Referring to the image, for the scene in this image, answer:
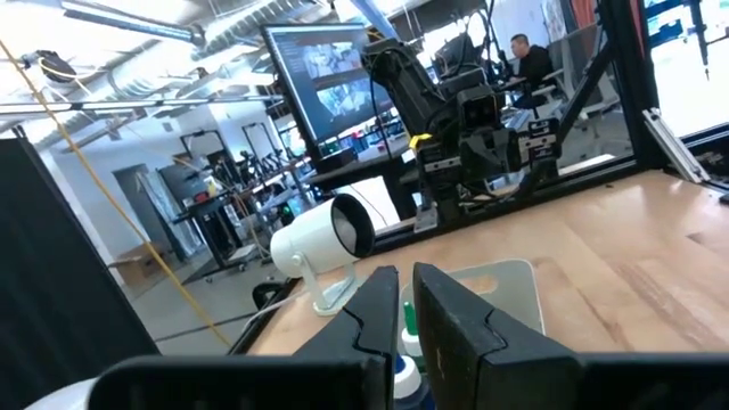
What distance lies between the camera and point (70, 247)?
6.575ft

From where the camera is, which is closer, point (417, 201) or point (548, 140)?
point (548, 140)

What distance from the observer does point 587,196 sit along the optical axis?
2.167ft

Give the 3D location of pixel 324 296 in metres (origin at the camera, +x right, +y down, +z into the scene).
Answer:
(-0.075, 0.152, 0.641)

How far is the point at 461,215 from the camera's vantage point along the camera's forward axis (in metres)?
0.757

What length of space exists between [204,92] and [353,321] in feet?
18.300

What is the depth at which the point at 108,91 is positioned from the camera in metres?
4.181

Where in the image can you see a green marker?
[406, 308]

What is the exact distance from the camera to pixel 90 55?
388.7 cm

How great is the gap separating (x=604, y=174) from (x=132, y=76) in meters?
4.828

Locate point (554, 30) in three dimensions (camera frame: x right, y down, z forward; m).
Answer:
(1.931, -1.852, 3.780)

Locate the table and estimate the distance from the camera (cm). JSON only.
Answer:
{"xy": [638, 251], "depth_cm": 45.4}

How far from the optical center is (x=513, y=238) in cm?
61.9

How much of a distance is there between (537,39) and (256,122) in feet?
11.848

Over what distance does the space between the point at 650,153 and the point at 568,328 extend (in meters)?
0.455

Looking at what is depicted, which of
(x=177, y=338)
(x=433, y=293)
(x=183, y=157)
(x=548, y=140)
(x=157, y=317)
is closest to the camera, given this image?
(x=433, y=293)

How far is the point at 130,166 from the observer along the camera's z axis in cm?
481.7

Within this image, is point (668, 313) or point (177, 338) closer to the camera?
point (668, 313)

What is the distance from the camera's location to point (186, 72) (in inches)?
177.08
